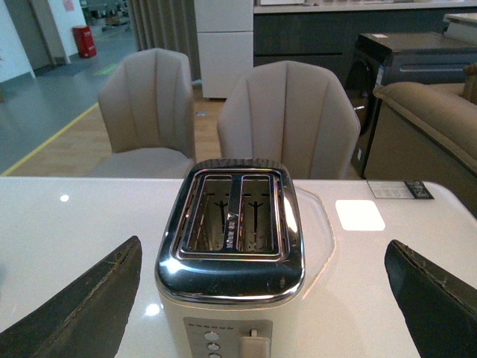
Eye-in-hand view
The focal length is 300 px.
Input: Robot, how far are your fingertips from the toaster at <230, 246> (cm)?
Output: 21.5 centimeters
